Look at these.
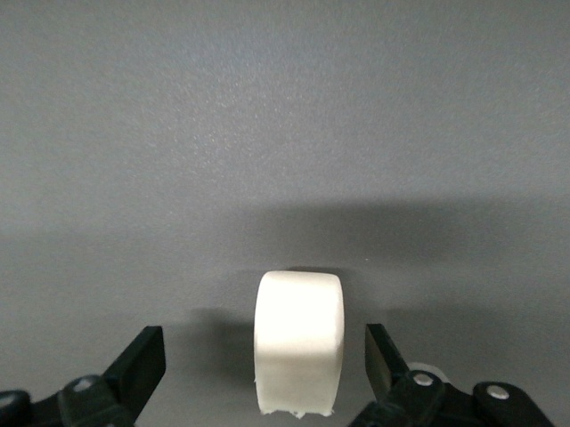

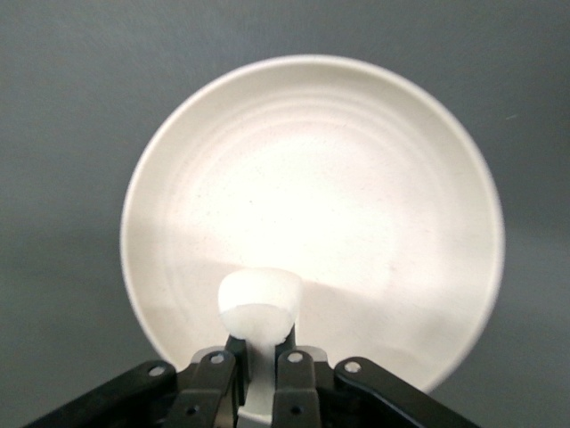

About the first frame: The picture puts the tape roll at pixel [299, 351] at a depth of 137 millimeters.
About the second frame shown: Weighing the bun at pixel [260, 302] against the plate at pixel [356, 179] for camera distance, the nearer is the bun.
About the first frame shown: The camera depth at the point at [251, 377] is 179 millimeters.
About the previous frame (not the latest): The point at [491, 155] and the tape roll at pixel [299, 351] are 122 millimeters apart.
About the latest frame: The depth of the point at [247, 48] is 193 millimeters.
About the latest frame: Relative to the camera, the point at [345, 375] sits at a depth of 108 millimeters.
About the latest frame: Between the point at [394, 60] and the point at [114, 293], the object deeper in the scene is the point at [114, 293].
